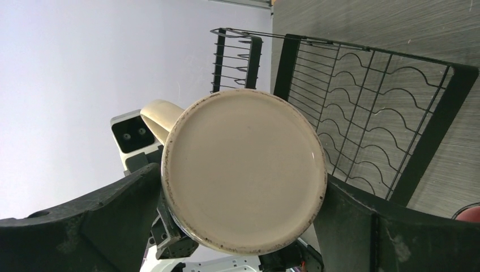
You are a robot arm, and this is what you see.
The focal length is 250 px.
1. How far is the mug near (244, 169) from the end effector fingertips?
That's about 4.4 centimeters.
